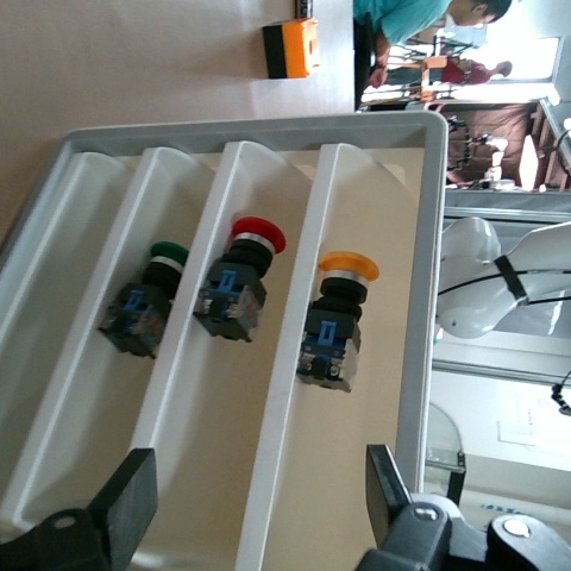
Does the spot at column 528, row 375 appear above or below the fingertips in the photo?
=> Above
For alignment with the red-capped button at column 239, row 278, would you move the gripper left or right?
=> Left
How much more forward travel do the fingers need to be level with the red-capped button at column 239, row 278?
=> Approx. 12.0 cm
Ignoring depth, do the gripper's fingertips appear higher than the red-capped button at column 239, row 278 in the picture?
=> No
